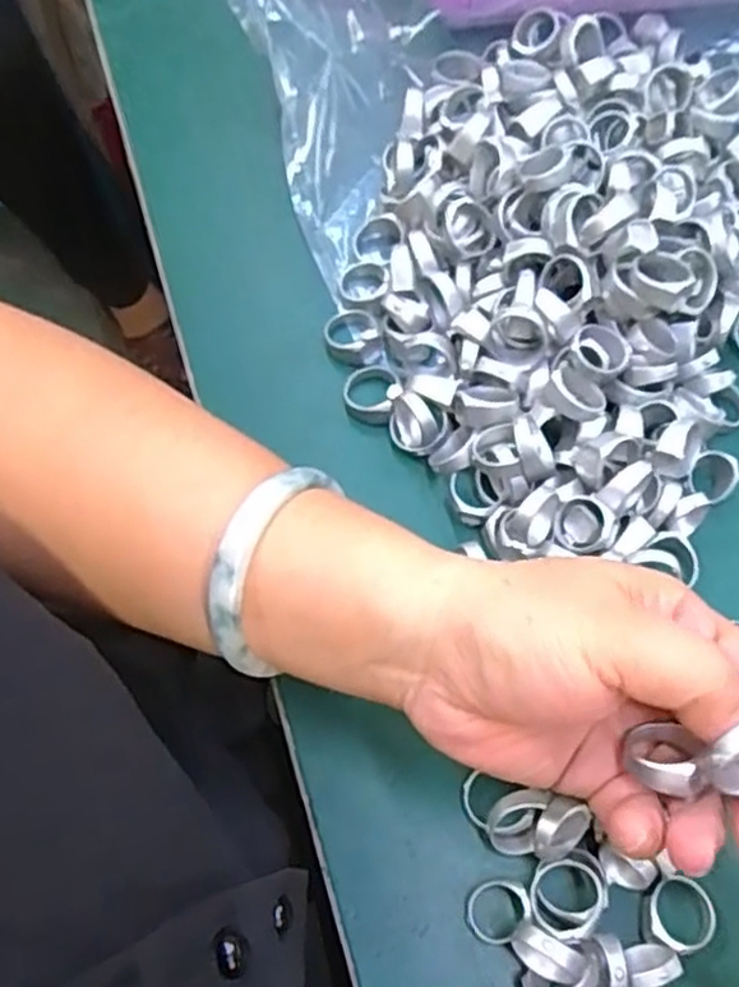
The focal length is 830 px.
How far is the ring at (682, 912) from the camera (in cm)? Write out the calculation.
Edges: (681, 877), (681, 957)
True size ≈ 2.8 cm
Apparent size = 957 − 877 = 80 px
Distance = focal length × true size / apparent size = 830 × 2.8 / 80 = 29.1 cm
